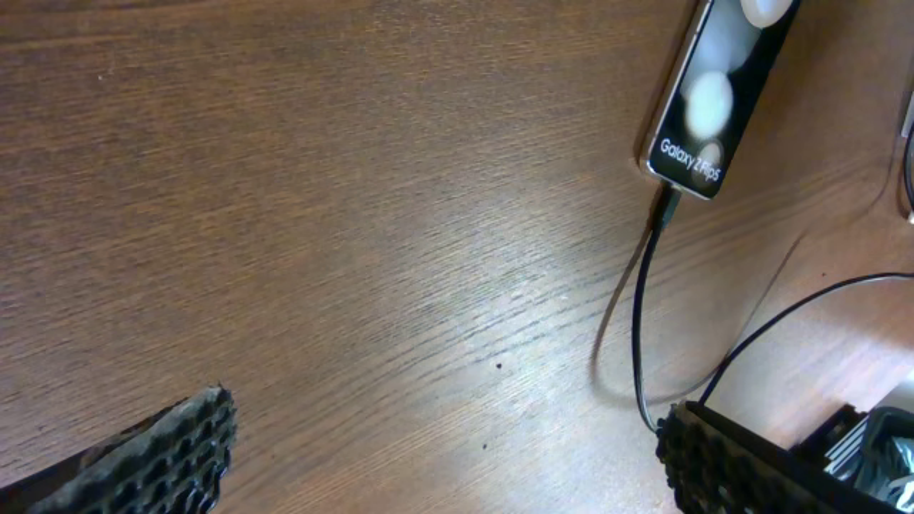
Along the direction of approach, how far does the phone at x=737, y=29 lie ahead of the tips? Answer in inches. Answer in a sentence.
Ignoring sideways offset, the phone at x=737, y=29 is ahead of the fingertips along the gripper's pointing direction by 7.6 in.
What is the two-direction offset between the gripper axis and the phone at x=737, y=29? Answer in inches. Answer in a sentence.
To line the gripper up with the phone at x=737, y=29 in its own frame, it should move 5.7 in to the right and 2.9 in up.
